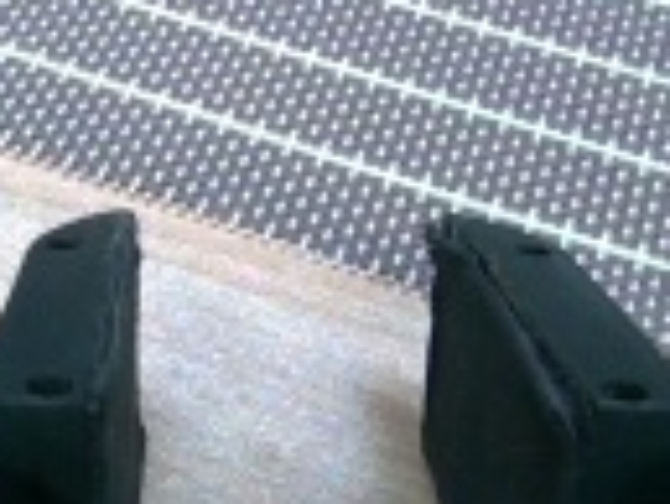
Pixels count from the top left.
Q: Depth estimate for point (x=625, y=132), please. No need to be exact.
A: 14cm from the camera.
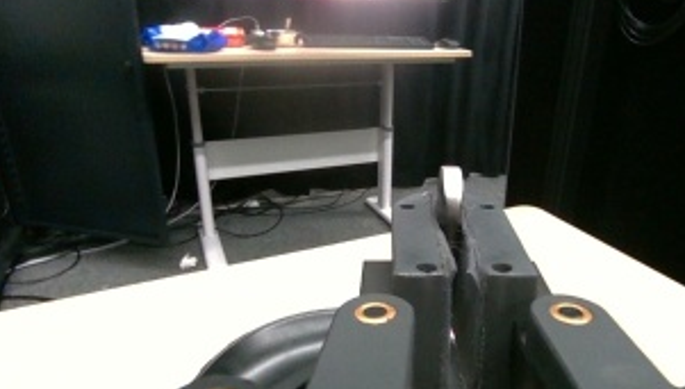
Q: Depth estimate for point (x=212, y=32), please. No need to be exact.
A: 137cm from the camera.
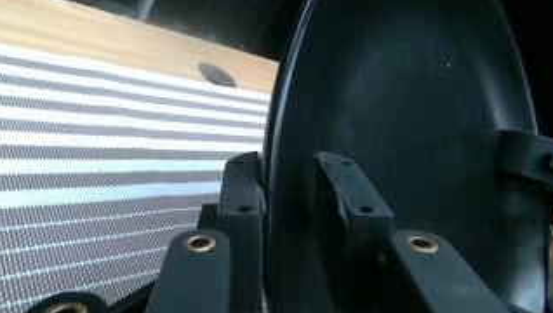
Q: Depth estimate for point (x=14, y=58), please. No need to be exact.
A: 26cm from the camera.
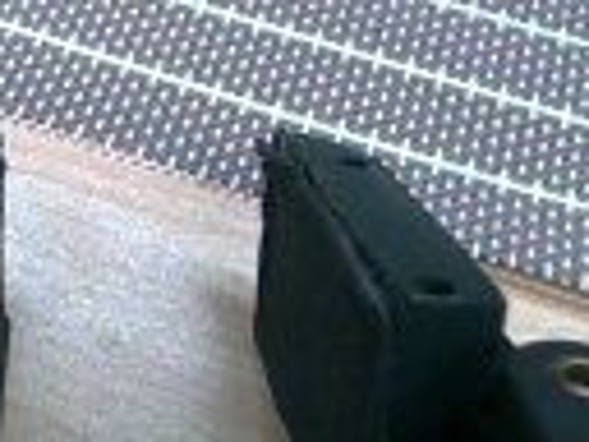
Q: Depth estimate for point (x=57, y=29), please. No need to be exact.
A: 13cm from the camera.
